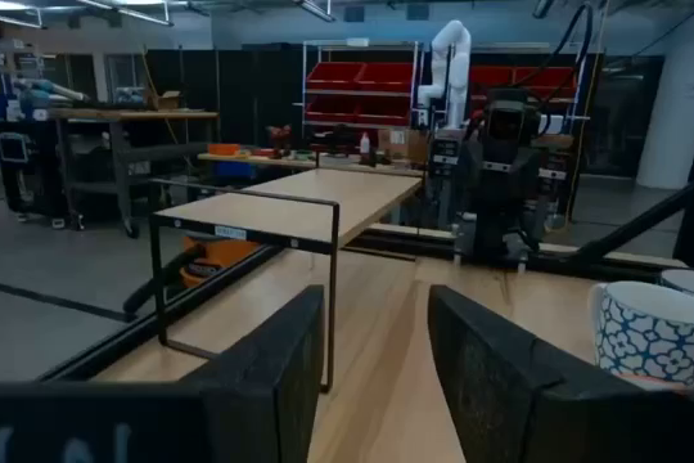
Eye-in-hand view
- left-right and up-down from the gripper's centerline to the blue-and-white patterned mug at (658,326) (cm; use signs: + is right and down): [24.0, 12.5]
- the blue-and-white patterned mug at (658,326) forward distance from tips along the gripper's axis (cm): 19.0
